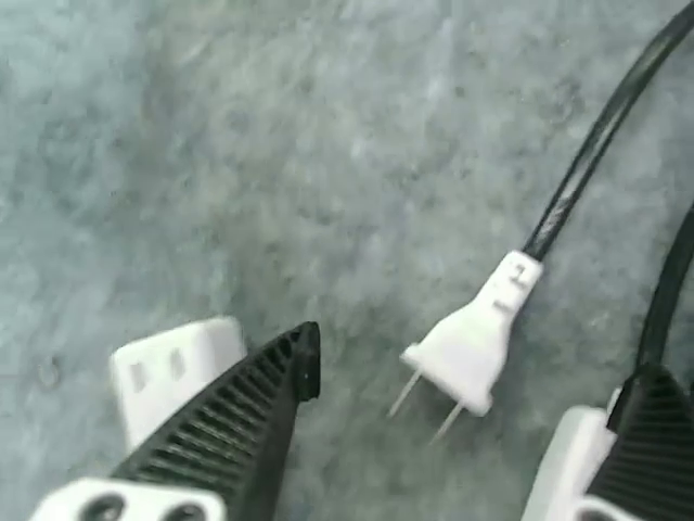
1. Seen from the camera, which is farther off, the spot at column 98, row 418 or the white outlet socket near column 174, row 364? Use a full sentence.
Of the spot at column 98, row 418 and the white outlet socket near column 174, row 364, the one with the larger depth is the spot at column 98, row 418.
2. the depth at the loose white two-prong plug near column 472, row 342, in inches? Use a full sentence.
Looking through the camera, the loose white two-prong plug near column 472, row 342 is about 4.7 in away.
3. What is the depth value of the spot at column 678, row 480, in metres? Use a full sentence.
The spot at column 678, row 480 lies at roughly 0.084 m from the camera.
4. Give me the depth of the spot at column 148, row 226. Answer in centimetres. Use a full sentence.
The spot at column 148, row 226 is at a depth of 15.3 cm.
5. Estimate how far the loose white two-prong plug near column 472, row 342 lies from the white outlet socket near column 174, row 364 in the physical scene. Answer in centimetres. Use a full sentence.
The real-world distance between the white outlet socket near column 174, row 364 and the loose white two-prong plug near column 472, row 342 is approximately 7.6 cm.
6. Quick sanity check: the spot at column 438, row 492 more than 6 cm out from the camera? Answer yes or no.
Yes
